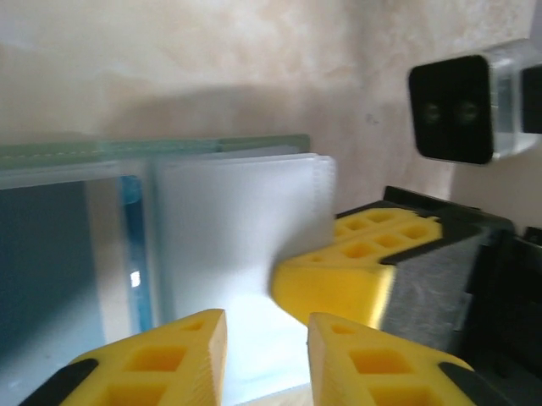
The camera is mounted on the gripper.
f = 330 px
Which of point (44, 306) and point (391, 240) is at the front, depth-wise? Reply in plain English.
In the comparison between point (44, 306) and point (391, 240), the closer to the camera is point (44, 306).
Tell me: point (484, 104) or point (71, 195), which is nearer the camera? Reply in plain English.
Of the two, point (484, 104) and point (71, 195), the one nearest the camera is point (71, 195).
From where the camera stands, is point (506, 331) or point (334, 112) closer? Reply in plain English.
Comparing point (506, 331) with point (334, 112), the nearer to the camera is point (506, 331).
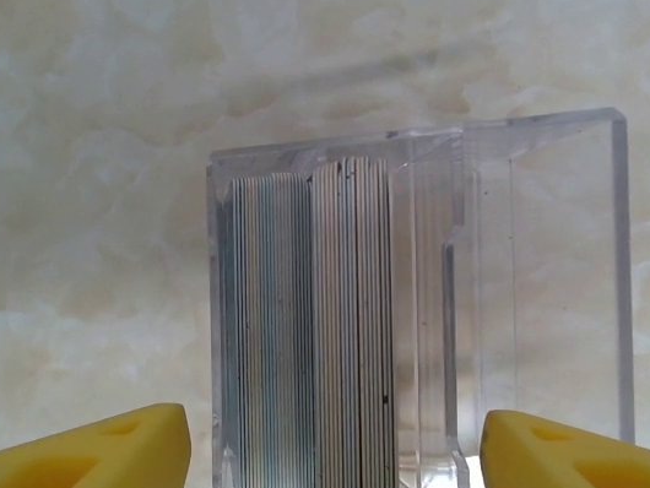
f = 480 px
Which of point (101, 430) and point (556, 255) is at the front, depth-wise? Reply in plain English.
In the comparison between point (101, 430) and point (556, 255), the closer to the camera is point (101, 430).
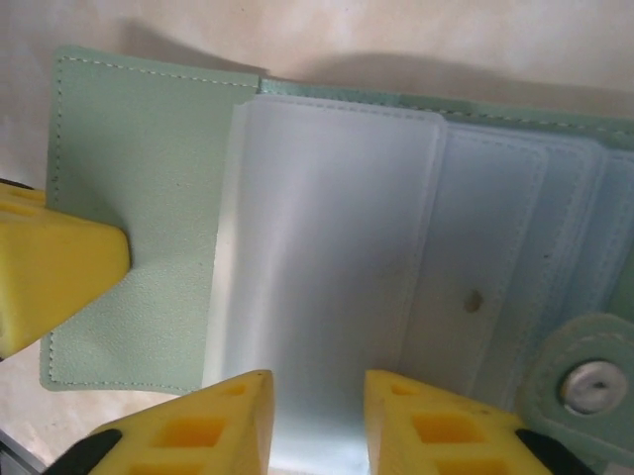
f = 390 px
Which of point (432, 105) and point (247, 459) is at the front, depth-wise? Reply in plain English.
In the comparison between point (432, 105) and point (247, 459), the closer to the camera is point (247, 459).
